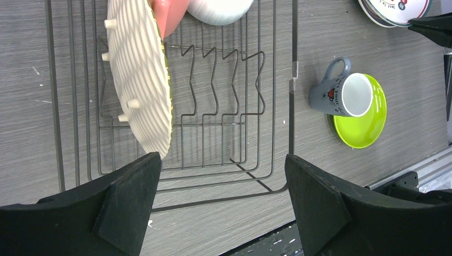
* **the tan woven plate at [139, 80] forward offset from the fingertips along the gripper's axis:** 63 millimetres
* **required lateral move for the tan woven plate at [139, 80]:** left
